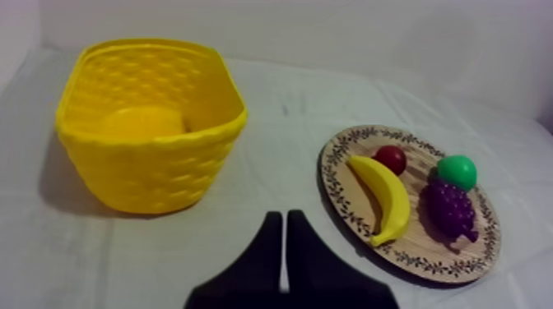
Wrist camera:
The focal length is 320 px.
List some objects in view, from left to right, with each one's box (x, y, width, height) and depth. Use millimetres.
1. yellow plastic basket: [56, 39, 191, 175]; 428 mm
2. round wooden plate: [319, 126, 181, 158]; 362 mm
3. yellow banana: [348, 155, 63, 92]; 390 mm
4. red ball: [373, 145, 34, 31]; 440 mm
5. purple grape bunch: [426, 178, 52, 64]; 374 mm
6. green ball: [437, 155, 40, 36]; 439 mm

